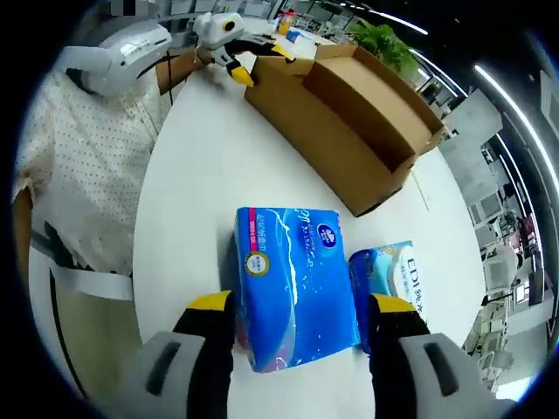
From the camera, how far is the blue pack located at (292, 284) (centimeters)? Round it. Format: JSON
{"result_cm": 13}
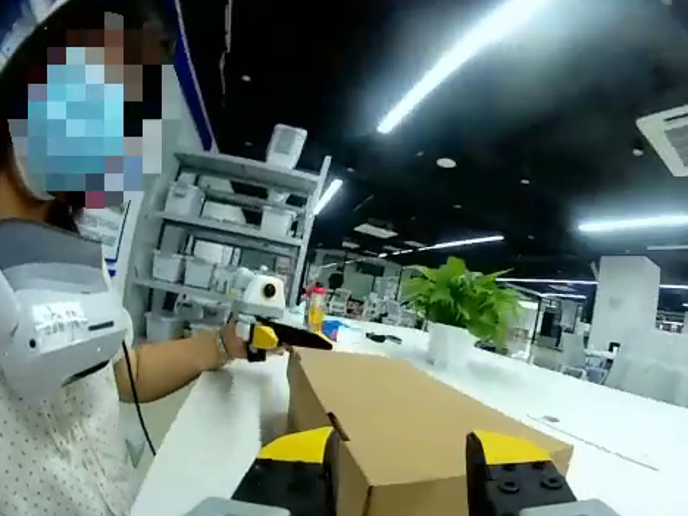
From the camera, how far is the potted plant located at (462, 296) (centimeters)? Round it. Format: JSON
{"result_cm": 83}
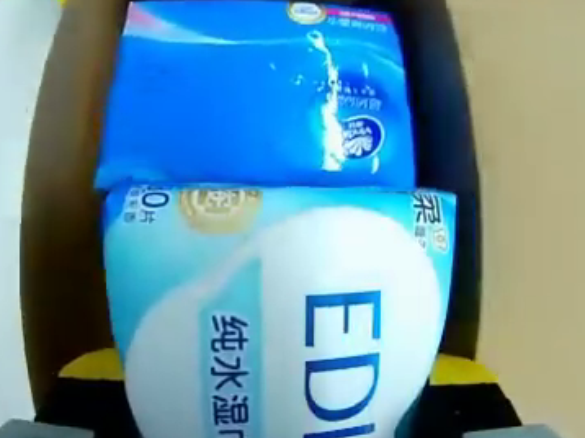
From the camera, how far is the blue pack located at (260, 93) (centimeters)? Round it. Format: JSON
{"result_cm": 13}
